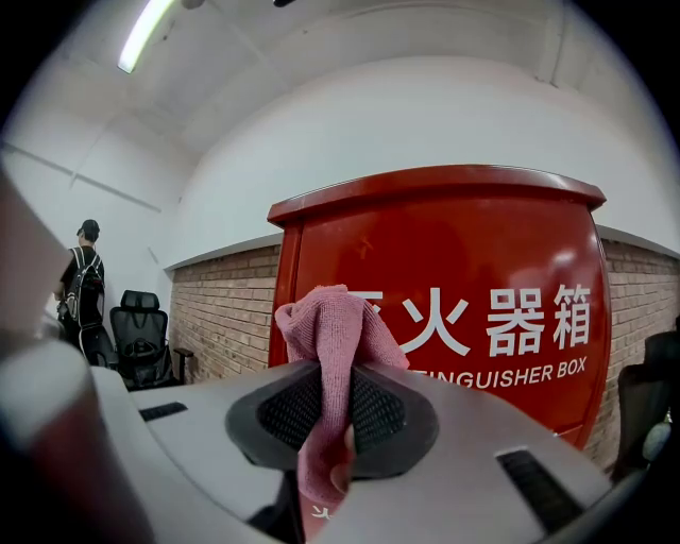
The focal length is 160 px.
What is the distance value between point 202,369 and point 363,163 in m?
1.585

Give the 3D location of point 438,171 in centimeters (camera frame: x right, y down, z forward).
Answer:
(7.9, -8.3, 9.9)

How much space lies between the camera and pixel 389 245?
0.115 m

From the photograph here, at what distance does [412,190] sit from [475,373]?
5.36 inches

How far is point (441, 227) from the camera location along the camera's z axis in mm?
100

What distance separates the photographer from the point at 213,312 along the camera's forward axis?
0.912 meters

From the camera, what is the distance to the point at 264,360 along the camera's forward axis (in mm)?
672

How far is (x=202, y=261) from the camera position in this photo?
1.098m

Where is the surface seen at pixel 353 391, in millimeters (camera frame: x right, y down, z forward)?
(10, 71, 89)

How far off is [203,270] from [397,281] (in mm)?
1466

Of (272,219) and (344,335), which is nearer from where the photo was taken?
(344,335)

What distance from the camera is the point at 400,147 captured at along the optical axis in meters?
0.438

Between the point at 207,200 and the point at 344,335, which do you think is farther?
the point at 207,200

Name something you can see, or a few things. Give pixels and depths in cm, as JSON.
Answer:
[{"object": "fire extinguisher box", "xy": [478, 275], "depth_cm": 8.5}, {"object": "cloth", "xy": [332, 324], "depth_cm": 9.3}]

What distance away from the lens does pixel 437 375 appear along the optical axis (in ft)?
0.279

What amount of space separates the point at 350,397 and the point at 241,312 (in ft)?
2.882

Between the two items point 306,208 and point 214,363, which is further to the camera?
point 214,363

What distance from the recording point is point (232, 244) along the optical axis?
69.7 cm
